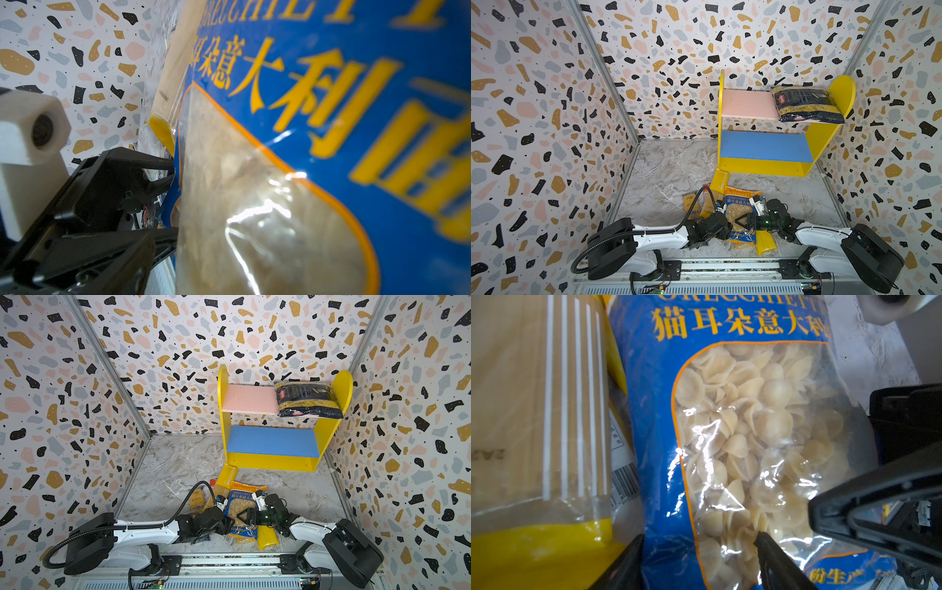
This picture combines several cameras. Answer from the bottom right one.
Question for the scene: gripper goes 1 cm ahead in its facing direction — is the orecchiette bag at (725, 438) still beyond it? yes
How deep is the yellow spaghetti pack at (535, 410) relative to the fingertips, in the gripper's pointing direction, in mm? 14 mm
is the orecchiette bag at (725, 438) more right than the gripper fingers yes
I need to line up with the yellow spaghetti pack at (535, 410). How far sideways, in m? left: 0.074 m
